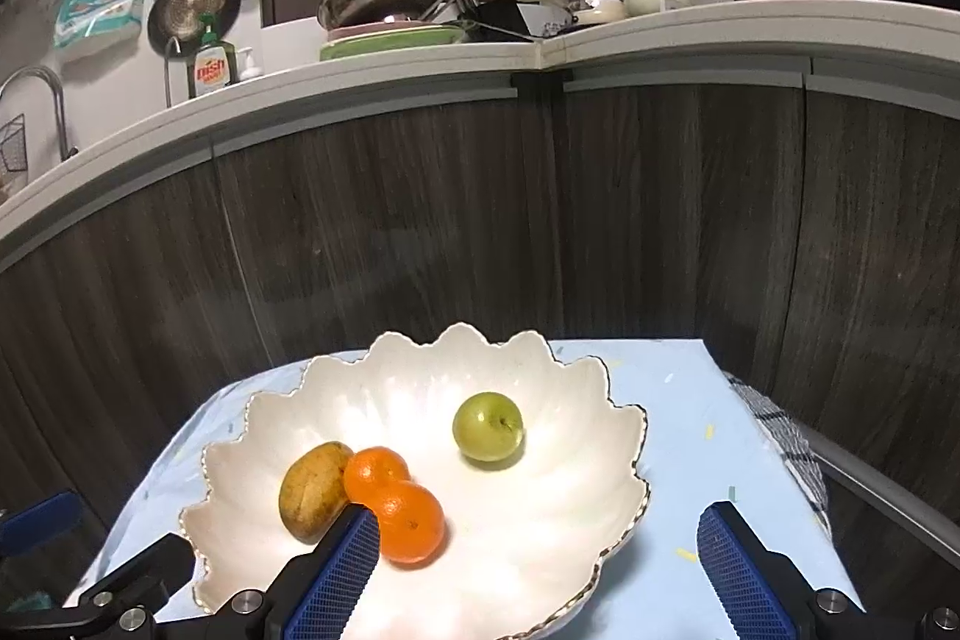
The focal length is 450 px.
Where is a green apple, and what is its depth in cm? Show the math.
Location: (489, 425)
Edge pixels: (452, 430), (524, 430)
Apparent size = 524 - 452 = 72 px
True size ≈ 4.8 cm
Depth = focal length × true size / apparent size = 450 × 4.8 / 72 = 30.0 cm
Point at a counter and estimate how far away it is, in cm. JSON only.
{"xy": [605, 51], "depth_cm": 39.9}
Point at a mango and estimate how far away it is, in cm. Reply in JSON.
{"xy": [310, 489], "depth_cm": 26.2}
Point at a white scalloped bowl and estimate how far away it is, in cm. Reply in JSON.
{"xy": [574, 507], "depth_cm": 26.7}
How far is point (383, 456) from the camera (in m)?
0.273
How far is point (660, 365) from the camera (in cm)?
41.0
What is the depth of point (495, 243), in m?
0.616
